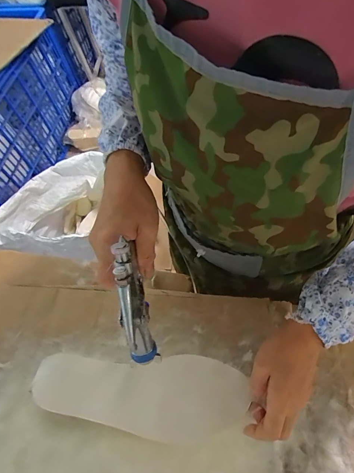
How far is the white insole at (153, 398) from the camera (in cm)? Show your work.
Opposite edges: (32, 398), (249, 398)
True size ~ 27.0 cm
Size in pixels = 249 - 32 = 217 px
Focal length ~ 280 px
Depth = focal length * true size / size in pixels = 280 * 27.0 / 217 = 34.8 cm
